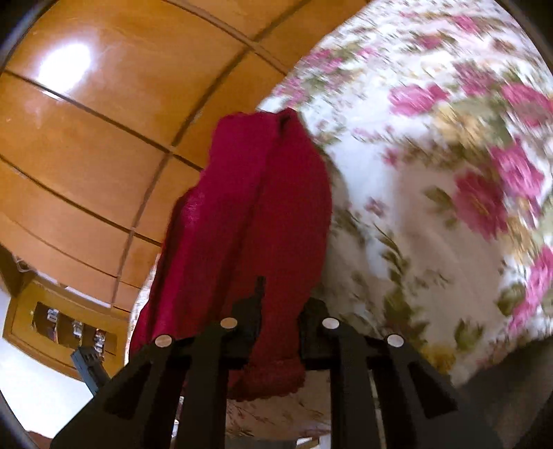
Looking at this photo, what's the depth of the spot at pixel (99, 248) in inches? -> 28.7 inches.
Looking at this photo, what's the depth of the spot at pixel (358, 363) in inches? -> 2.2 inches.
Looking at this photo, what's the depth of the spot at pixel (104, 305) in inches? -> 40.6 inches.
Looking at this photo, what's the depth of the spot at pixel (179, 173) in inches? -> 24.4 inches.
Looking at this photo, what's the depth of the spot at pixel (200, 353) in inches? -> 2.4 inches.
